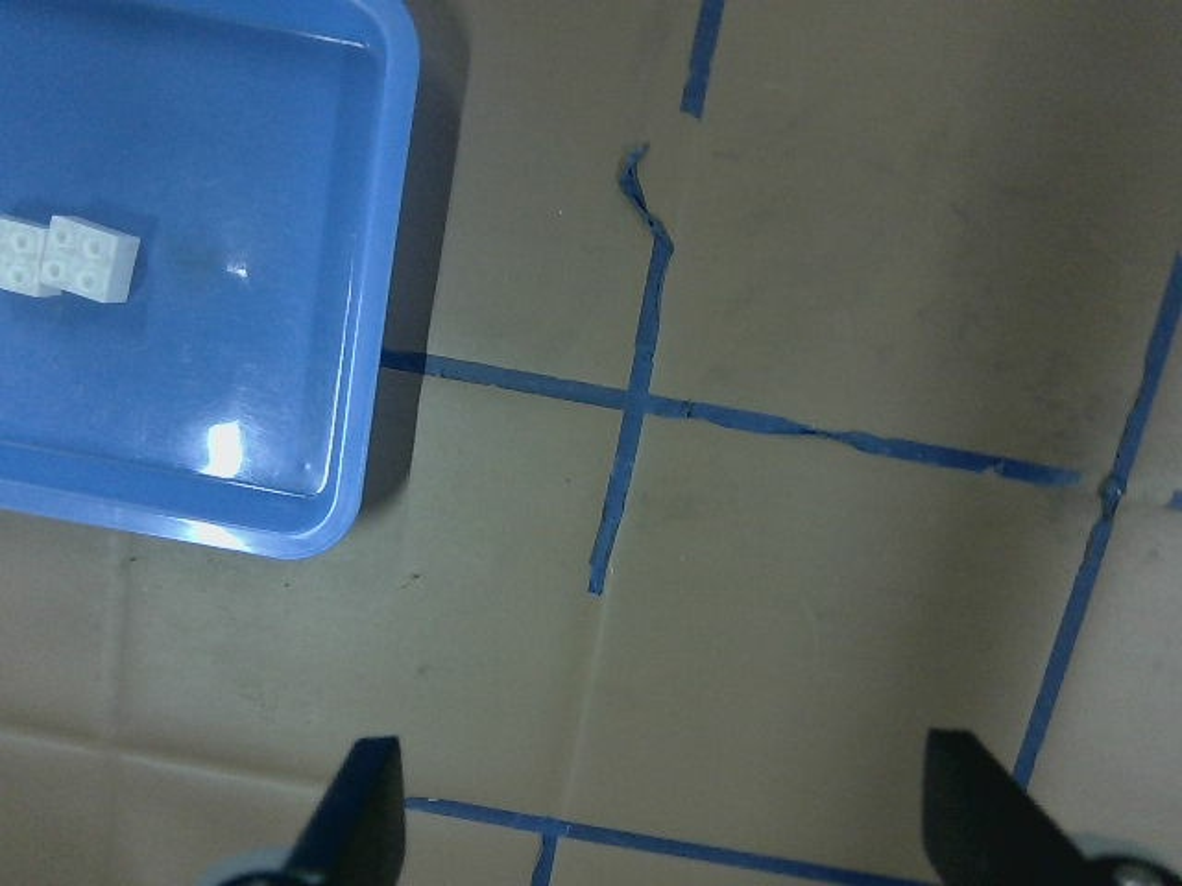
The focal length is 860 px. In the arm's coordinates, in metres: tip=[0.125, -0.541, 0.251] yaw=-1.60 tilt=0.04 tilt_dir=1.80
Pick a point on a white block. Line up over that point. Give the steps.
White block: at (87, 259)
Spot straight below the gripper: (640, 493)
Offset right in the picture ≈ -0.252 m
Offset up in the picture ≈ 0.119 m
Picture right, in the arm's axes = (cos(yaw), sin(yaw)) = (cos(-1.60), sin(-1.60)) = (-0.029, -1.000)
Picture up, in the arm's axes = (-sin(yaw), cos(yaw)) = (1.000, -0.029)
Move = offset right × picture right + offset up × picture up = -0.252 × (-0.029, -1.000) + 0.119 × (1.000, -0.029) = (0.126, 0.249) m
New position = tip + move = (0.125, -0.541) + (0.126, 0.249) = (0.251, -0.292) m
Distance to move = √(0.126² + 0.249²) = 0.279 m
Lined up already (within 0.02 m)? 0.279 ≥ 0.02, so no
